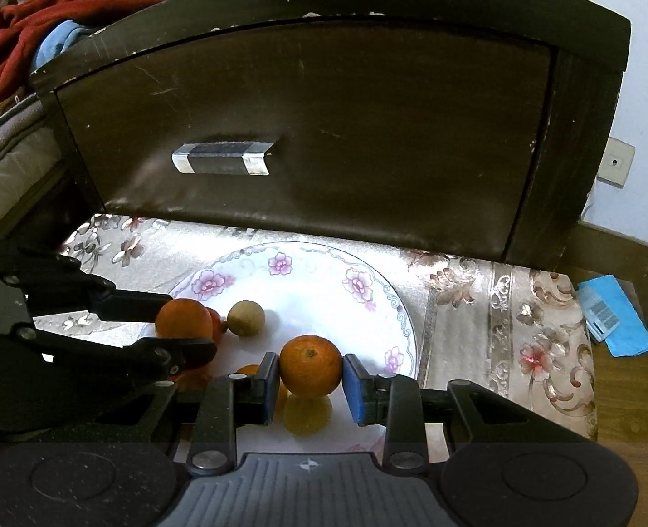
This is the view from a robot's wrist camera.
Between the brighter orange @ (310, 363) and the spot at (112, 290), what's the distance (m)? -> 0.113 m
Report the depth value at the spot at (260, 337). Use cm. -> 22.3 cm
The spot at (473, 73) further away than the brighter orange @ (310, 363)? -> Yes
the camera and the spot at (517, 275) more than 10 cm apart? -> Yes
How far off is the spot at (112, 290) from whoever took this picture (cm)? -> 15.3 cm
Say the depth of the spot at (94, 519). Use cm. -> 3.1 cm
